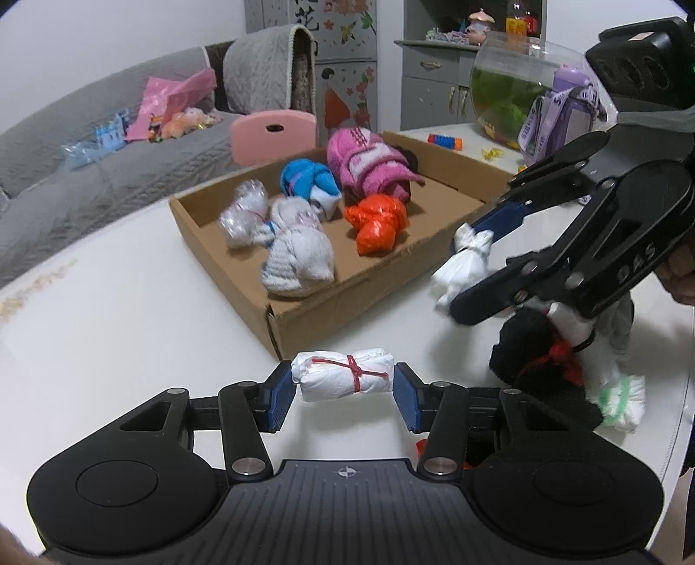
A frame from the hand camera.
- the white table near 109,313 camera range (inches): 9.6
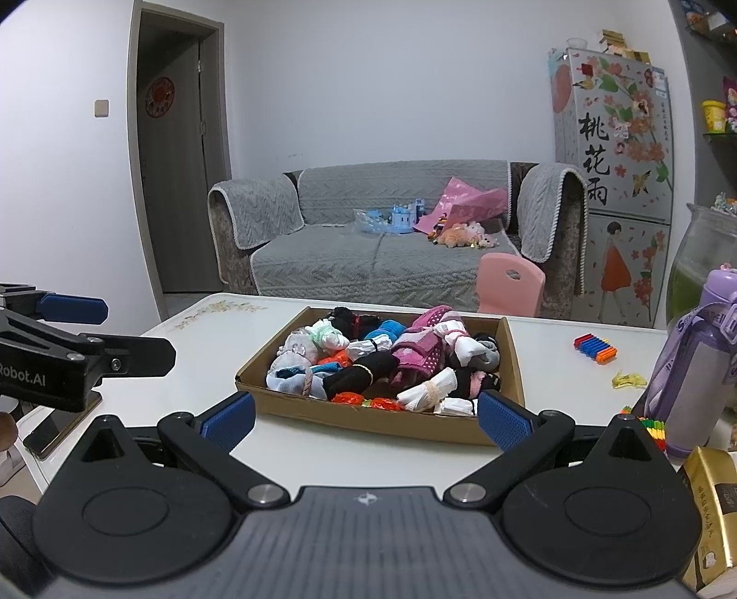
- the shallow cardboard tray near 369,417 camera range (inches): 13.2
